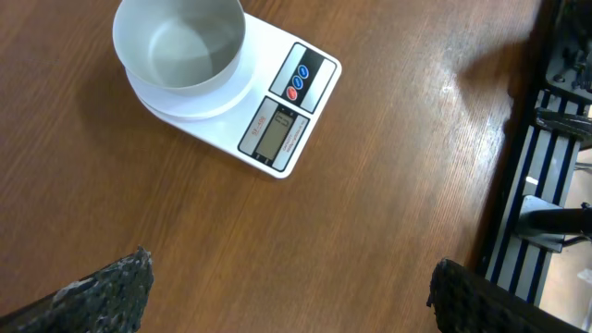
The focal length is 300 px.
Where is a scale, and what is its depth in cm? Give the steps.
Location: (253, 117)
Endpoints: (201, 139), (260, 20)
Apparent span = √((260 − 201)² + (139 − 20)²) = 133 px
Actual span ≈ 15.2 cm
Distance = focal length × actual span ÷ apparent span = 300 × 15.2 ÷ 133 = 34.3 cm
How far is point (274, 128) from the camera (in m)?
0.327
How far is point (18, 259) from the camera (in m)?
0.315
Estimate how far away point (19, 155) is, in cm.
33.4
